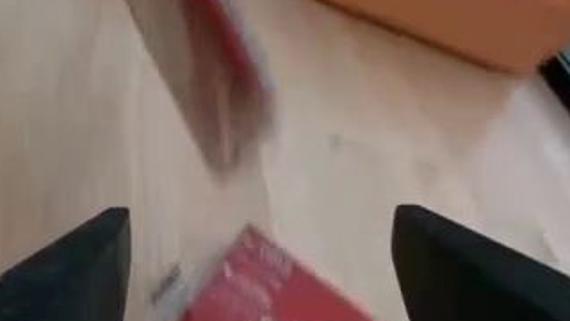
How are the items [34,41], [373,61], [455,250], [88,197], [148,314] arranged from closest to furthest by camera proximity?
[455,250], [148,314], [88,197], [34,41], [373,61]

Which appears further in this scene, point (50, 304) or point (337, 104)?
point (337, 104)

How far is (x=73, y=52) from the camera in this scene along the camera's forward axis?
287mm

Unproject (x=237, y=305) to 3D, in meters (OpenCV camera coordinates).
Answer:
(-0.019, 0.054, 0.220)

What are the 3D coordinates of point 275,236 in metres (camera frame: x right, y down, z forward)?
(-0.006, 0.034, 0.270)

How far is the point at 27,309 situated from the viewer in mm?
63

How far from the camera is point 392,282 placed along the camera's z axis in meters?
0.29

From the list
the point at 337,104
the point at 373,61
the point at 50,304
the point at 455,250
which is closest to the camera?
the point at 50,304

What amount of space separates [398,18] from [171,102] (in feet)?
0.75

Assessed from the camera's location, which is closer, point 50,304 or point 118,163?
point 50,304

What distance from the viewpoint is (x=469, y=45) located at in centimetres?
47.4

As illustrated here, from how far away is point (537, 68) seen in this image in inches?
21.13

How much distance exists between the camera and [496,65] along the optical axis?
0.49m

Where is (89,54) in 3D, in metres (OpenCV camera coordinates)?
(-0.103, -0.056, 0.291)

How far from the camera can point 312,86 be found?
363mm

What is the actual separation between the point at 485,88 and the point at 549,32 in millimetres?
61

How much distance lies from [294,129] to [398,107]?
0.10 meters

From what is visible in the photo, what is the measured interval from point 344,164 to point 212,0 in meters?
0.19

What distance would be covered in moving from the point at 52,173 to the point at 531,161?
1.070ft

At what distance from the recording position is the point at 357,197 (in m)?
0.32

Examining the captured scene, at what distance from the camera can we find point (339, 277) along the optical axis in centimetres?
27.1

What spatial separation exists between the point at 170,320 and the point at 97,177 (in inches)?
2.75

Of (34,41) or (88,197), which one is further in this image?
(34,41)
